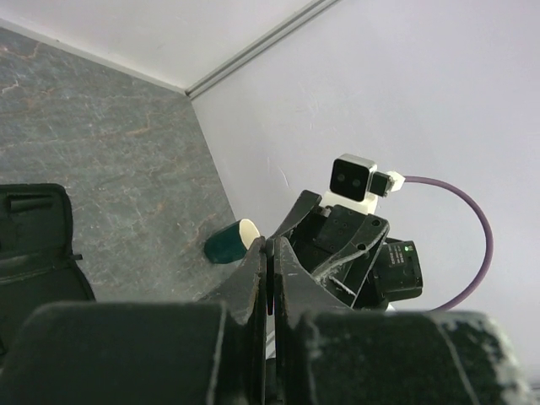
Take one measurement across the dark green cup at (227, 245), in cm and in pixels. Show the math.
True span ≈ 13.2 cm
Edge pixels: (207, 257), (258, 229)
Span in the image = √((258 − 207)² + (257 − 229)²) = 58 px
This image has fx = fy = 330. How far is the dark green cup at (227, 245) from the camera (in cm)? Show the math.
Distance = focal length × true span / span in the image = 330 × 13.2 / 58 = 75.1 cm
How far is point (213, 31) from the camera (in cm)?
80.8
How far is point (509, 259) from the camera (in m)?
0.719
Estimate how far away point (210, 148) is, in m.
0.974
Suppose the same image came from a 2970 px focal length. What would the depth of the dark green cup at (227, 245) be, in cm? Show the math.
Distance = focal length × true span / span in the image = 2970 × 13.2 / 58 = 675.9 cm
